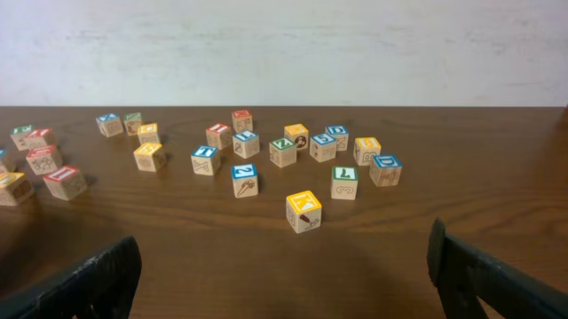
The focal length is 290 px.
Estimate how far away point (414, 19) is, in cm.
51.5
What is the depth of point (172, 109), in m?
0.606
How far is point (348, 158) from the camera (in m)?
0.438
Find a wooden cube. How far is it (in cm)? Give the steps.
Position in the image: (303, 203)
Edges: (298, 193), (309, 229)
Size in pixels = √((309 - 298)² + (229 - 193)²) = 38 px
Actual size ≈ 4.0 cm
Distance = focal length × actual size / size in pixels = 290 × 4.0 / 38 = 30.5 cm
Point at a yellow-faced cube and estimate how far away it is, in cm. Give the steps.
Position in the image: (367, 146)
Edges: (366, 137), (366, 165)
Size in pixels = 165 - 137 = 28 px
Actual size ≈ 4.1 cm
Distance = focal length × actual size / size in pixels = 290 × 4.1 / 28 = 42.5 cm
